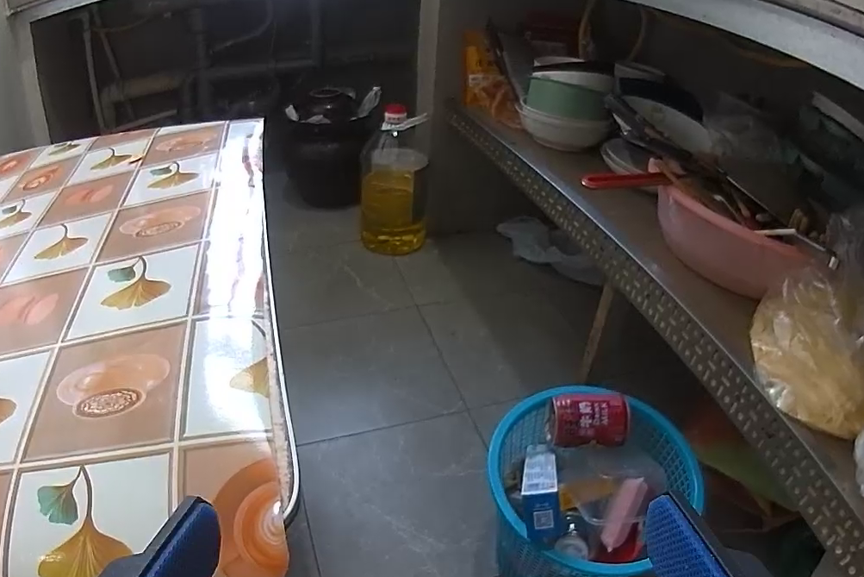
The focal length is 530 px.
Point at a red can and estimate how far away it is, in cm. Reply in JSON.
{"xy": [581, 417], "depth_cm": 56.9}
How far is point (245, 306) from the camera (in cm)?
30.4
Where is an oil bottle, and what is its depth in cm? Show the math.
Position in the image: (394, 180)
Endpoints: (361, 178), (427, 179)
Apparent size = sqrt((427 - 361)^2 + (179 - 178)^2) = 66 px
True size ≈ 14.9 cm
Distance from the camera = focal length * true size / apparent size = 530 * 14.9 / 66 = 119.7 cm
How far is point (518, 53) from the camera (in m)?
0.931
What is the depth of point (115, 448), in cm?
21.6
